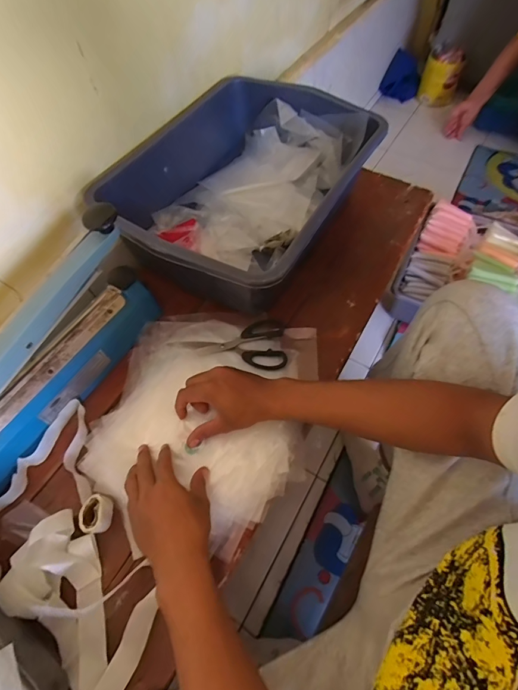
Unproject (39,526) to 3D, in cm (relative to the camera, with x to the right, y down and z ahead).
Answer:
(-26.4, 21.8, 44.4)

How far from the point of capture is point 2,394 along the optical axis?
0.482 m

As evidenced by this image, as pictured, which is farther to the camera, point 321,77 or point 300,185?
point 321,77

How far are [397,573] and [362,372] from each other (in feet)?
1.717

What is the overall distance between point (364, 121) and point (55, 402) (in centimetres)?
73.4

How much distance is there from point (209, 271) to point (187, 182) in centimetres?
35.2

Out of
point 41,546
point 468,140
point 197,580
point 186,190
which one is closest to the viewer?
point 197,580

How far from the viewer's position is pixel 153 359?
0.599 m

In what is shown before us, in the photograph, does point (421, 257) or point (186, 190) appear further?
point (421, 257)

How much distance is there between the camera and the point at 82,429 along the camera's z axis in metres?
0.537

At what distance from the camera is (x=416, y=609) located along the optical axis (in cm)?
36.0

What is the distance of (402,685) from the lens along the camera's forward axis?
1.017ft

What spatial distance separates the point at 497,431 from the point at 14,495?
0.589 metres

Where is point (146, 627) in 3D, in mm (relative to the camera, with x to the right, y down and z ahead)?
(-125, 313, 408)

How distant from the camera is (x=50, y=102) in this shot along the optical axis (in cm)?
51.8

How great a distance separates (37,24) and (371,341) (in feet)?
2.816

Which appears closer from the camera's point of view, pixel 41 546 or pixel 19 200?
pixel 41 546

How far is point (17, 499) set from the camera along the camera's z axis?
1.610ft

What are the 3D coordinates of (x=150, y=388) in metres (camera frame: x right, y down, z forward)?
(-0.167, 0.067, 0.572)

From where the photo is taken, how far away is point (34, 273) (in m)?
0.604

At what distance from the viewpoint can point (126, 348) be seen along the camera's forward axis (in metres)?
0.601

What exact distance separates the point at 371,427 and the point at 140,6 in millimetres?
729

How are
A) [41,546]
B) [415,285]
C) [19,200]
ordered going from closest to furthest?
[41,546] < [19,200] < [415,285]
